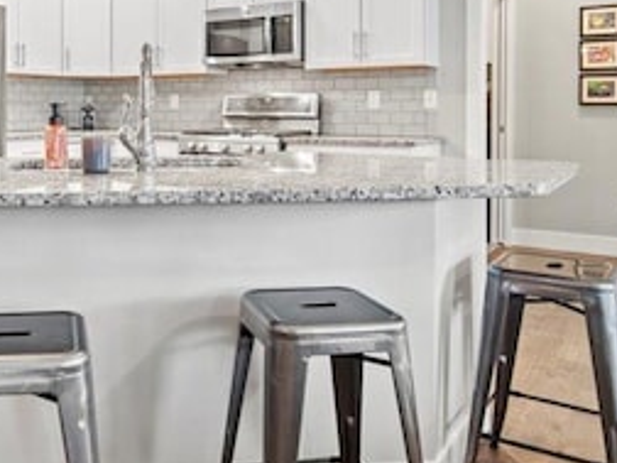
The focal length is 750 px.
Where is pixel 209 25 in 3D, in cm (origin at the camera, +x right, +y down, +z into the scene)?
(-70, -147, 522)

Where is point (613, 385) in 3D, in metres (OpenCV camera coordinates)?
(0.72, 0.36, 2.16)

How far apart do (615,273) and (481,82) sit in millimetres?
2782

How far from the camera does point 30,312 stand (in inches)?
66.4

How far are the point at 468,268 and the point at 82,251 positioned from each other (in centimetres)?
120

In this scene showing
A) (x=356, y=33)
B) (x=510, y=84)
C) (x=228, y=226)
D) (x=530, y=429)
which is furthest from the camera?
(x=510, y=84)

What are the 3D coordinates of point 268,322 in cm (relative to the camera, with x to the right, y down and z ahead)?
(-9, 18, 162)

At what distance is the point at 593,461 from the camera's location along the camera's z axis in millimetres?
2534

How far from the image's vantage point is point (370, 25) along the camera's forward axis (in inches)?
186

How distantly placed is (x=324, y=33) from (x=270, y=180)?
10.7ft

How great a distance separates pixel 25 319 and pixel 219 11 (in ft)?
13.2

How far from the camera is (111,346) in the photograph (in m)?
1.87

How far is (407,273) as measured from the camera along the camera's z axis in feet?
6.92

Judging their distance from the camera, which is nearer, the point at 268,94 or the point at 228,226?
the point at 228,226

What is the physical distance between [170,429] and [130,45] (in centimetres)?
420

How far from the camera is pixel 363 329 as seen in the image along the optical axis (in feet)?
5.32

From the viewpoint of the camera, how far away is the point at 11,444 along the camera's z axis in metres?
1.83

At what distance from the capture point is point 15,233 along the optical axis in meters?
1.74

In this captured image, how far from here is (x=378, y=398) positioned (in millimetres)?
2138

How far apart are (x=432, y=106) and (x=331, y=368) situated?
314 cm

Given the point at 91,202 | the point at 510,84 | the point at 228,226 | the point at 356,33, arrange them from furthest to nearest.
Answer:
the point at 510,84
the point at 356,33
the point at 228,226
the point at 91,202

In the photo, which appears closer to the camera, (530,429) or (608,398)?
(608,398)
